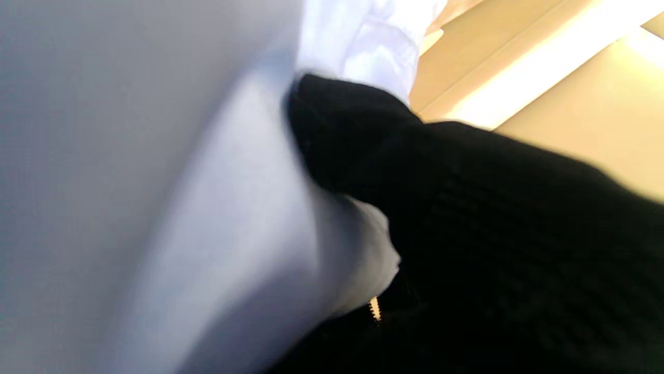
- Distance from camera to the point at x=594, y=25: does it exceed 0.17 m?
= Yes
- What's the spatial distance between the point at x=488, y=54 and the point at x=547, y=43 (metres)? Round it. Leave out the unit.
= 0.07
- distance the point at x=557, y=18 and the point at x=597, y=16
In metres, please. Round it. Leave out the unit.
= 0.05
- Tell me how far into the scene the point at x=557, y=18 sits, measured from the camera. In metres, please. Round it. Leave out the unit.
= 0.36
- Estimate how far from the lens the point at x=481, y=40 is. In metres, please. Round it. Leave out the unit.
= 0.38
